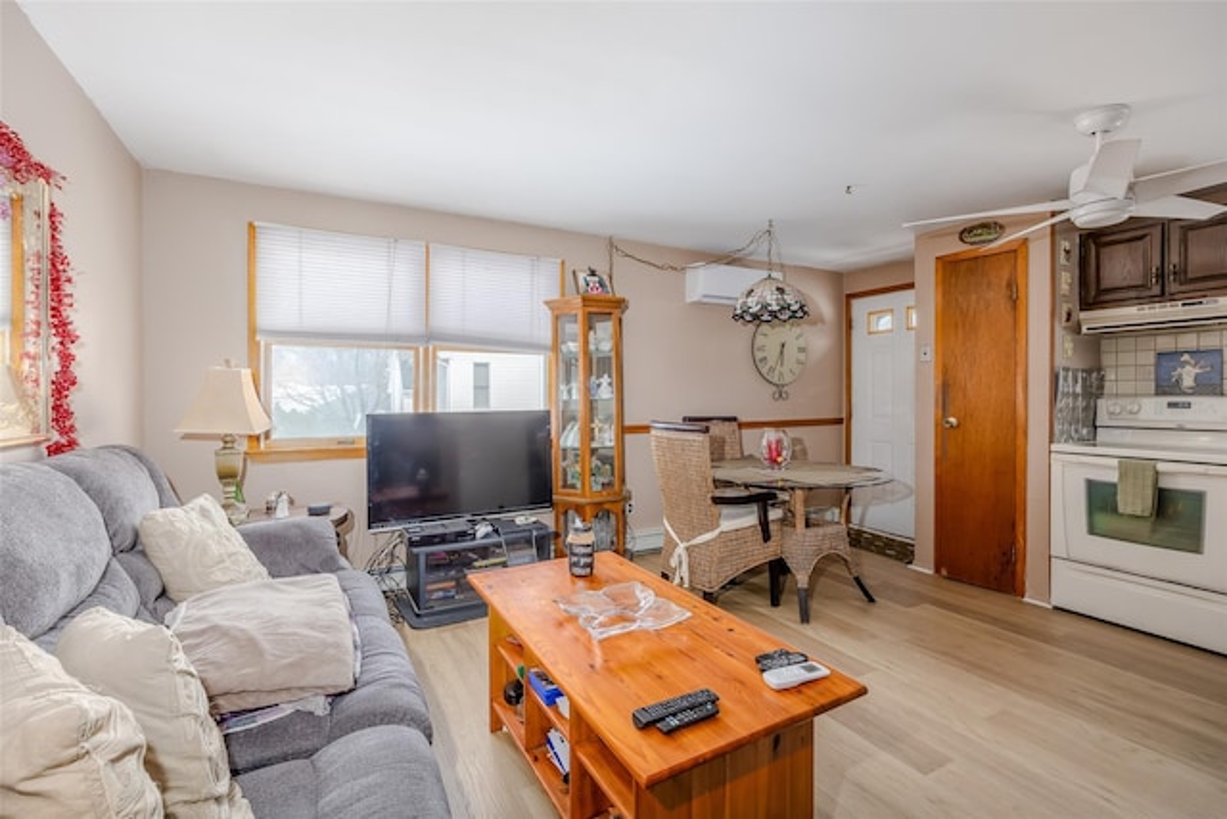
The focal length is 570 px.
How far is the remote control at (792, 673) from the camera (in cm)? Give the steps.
Opposite edges: (764, 682), (828, 669)
Physical span across the view ≈ 16.6 cm
Apparent span = √((828 − 764)² + (682 − 669)²) = 65 px
Distance from the camera = focal length × physical span ÷ apparent span = 570 × 16.6 ÷ 65 = 145.6 cm
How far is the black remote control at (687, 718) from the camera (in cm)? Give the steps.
Opposite edges: (656, 729), (719, 705)
Physical span across the view ≈ 14.7 cm
Apparent span = √((719 − 656)² + (729 − 705)²) = 67 px
Distance from the camera = focal length × physical span ÷ apparent span = 570 × 14.7 ÷ 67 = 125.1 cm
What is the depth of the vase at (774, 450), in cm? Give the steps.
Opposite edges: (774, 428), (774, 468)
Physical span across the view ≈ 24.1 cm
Apparent span = 468 − 428 = 40 px
Distance from the camera = focal length × physical span ÷ apparent span = 570 × 24.1 ÷ 40 = 343.4 cm
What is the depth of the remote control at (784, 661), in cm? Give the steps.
Opposite edges: (756, 665), (806, 654)
Physical span across the view ≈ 13.5 cm
Apparent span = √((806 − 756)² + (665 − 654)²) = 51 px
Distance from the camera = focal length × physical span ÷ apparent span = 570 × 13.5 ÷ 51 = 150.9 cm
